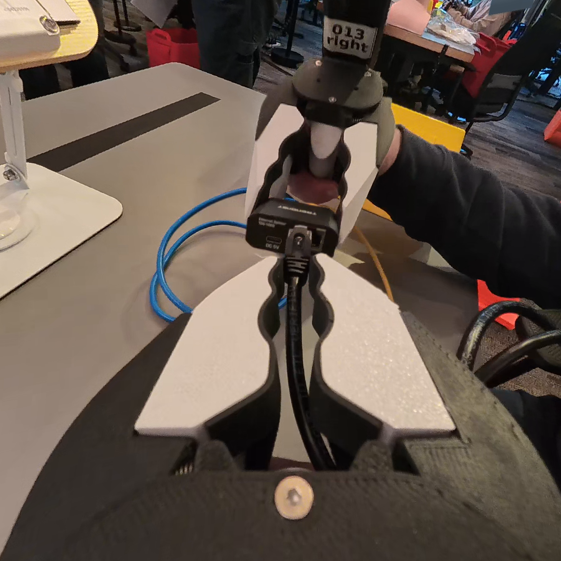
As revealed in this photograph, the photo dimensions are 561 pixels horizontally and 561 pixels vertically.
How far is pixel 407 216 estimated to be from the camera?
0.354 m

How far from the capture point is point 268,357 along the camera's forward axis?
7.9 cm

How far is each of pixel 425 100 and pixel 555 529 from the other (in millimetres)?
3349

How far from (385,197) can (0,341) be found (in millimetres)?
388

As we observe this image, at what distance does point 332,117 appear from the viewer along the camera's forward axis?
24.4 cm

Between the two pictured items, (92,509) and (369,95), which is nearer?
(92,509)

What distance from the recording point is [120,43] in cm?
279.5

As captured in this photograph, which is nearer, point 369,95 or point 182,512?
point 182,512

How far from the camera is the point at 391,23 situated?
140.5 centimetres

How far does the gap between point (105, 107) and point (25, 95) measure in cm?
127.7

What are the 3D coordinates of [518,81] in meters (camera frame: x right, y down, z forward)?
(1.649, -1.372, 2.053)

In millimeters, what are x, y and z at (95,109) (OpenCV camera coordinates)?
(-313, -293, 550)

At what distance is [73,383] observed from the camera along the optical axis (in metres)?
0.254

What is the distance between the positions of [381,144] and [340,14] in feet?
0.294

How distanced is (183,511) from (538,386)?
1.590m

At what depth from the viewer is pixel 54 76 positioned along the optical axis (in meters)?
1.379

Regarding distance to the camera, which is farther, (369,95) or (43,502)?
(369,95)

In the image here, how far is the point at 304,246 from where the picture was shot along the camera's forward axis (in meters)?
0.139

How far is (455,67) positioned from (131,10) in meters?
3.623

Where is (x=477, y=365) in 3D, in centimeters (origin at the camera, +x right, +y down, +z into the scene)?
(78.7, 33.5, 117.7)

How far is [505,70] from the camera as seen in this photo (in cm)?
188.7
